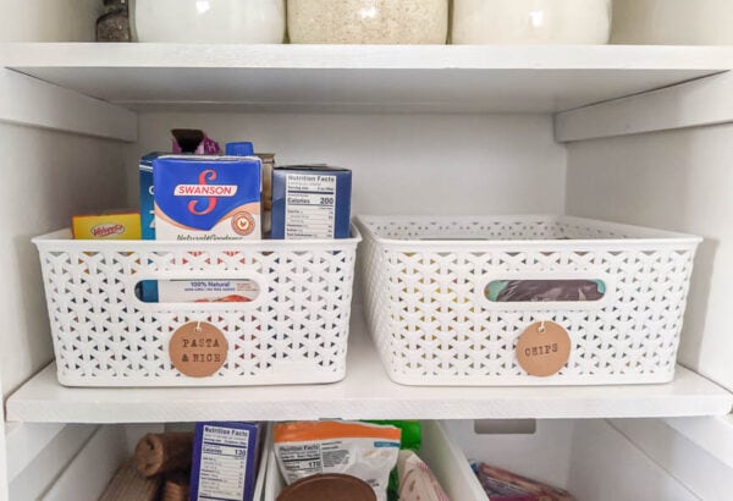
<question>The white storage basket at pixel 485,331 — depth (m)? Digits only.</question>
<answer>0.734</answer>
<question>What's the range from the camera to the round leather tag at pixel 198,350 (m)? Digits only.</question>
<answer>0.722</answer>
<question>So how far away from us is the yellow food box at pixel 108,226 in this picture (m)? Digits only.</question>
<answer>0.758</answer>
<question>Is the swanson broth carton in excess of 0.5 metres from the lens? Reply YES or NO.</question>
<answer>YES</answer>
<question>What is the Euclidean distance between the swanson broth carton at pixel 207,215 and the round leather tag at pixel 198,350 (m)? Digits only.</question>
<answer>0.120</answer>
